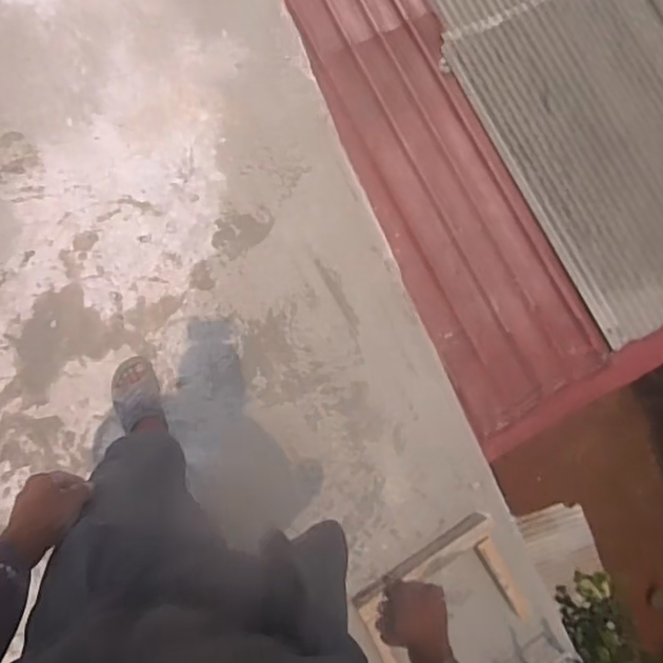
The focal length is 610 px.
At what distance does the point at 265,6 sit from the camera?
1.581 m

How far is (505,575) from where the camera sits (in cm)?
163.9

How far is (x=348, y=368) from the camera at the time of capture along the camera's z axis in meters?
1.600

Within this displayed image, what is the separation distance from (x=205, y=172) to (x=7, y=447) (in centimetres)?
83.7

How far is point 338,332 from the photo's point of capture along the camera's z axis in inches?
62.92

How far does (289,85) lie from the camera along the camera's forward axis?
159.6cm

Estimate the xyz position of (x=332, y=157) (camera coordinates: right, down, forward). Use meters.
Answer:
(0.001, -0.468, 1.634)

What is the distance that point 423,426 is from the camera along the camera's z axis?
1.639 metres

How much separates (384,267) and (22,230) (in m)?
0.917

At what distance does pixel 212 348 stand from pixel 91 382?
0.307 m

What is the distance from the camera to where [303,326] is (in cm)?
159.2

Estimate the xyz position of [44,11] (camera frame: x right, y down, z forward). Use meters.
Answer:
(-0.732, -0.818, 1.506)

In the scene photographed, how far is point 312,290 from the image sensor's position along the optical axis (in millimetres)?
1607

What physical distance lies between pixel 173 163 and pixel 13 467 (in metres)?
0.846

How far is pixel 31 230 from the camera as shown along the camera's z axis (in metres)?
1.468

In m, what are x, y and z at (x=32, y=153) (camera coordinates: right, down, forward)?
(-0.746, -0.444, 1.480)

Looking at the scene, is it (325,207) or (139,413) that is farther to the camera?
(325,207)

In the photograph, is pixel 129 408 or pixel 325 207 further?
pixel 325 207

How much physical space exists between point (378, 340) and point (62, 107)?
0.996m

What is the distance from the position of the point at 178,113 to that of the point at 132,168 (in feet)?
0.632
